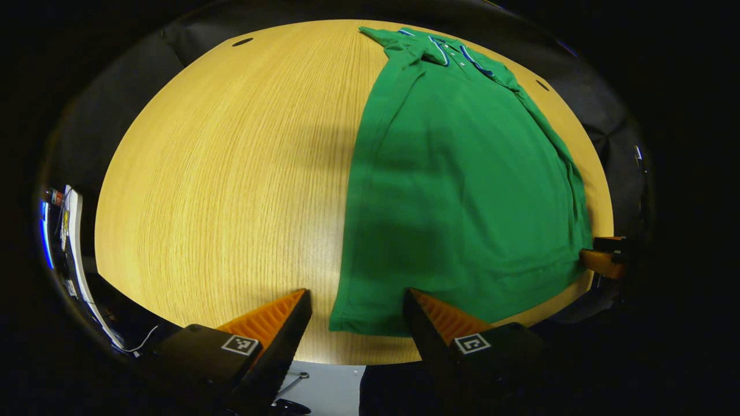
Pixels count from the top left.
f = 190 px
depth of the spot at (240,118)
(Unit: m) About 0.13 m.
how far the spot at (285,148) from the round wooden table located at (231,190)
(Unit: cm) About 6 cm.
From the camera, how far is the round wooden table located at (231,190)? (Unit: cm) About 12 cm.
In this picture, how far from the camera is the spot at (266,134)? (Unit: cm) About 12 cm.
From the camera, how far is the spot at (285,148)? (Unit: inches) About 5 in.
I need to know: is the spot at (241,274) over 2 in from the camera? Yes.
